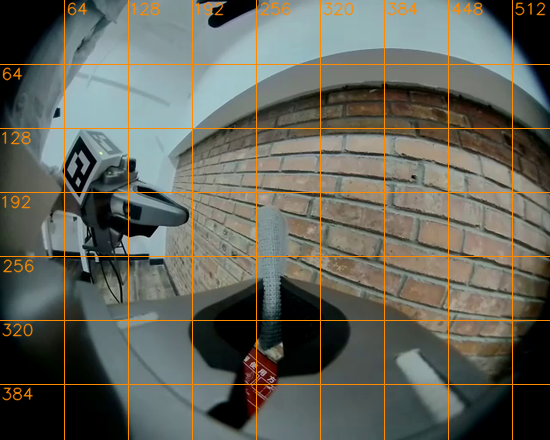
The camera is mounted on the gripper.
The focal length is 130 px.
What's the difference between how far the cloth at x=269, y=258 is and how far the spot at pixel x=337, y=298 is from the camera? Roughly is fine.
That's about 31 millimeters.
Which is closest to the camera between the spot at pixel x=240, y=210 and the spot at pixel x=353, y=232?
It's the spot at pixel x=353, y=232.
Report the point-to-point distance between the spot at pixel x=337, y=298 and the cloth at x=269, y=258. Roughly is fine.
I get 55 millimeters.
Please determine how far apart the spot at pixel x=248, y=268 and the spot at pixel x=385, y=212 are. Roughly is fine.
Estimated: 431 millimeters.
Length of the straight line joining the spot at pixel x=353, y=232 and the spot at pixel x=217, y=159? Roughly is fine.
Roughly 742 millimeters in a straight line.
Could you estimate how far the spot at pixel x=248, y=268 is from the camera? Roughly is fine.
About 432 millimeters.
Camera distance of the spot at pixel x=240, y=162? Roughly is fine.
520 millimeters or so.
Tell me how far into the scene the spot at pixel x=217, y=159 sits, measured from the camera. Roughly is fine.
About 664 millimeters.
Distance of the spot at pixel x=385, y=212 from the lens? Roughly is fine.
The depth is 222 millimeters.
